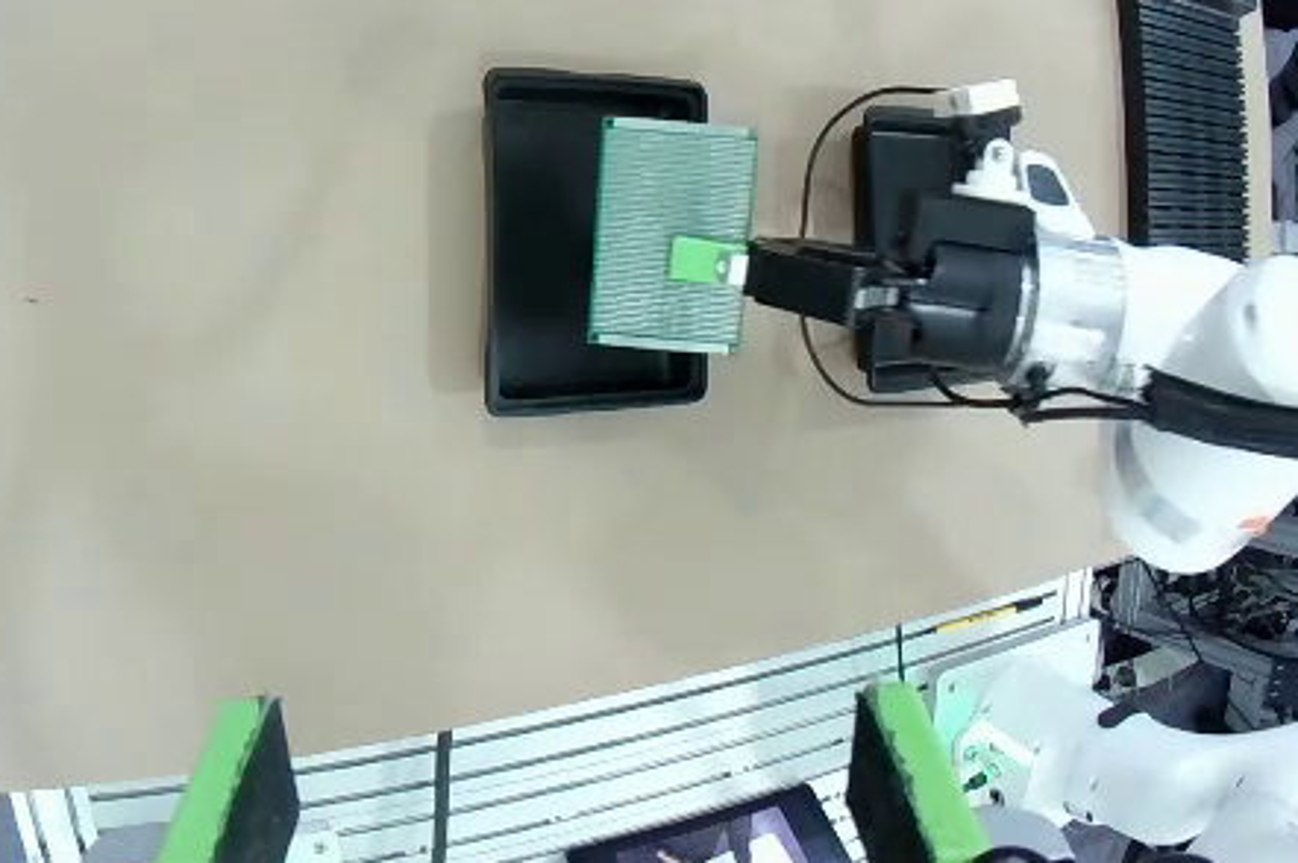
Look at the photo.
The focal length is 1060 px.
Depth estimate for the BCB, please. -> roughly 21.4 inches
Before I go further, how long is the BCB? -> roughly 4.8 inches
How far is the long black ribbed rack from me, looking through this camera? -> roughly 31.4 inches
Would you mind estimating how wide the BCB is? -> roughly 3.2 inches
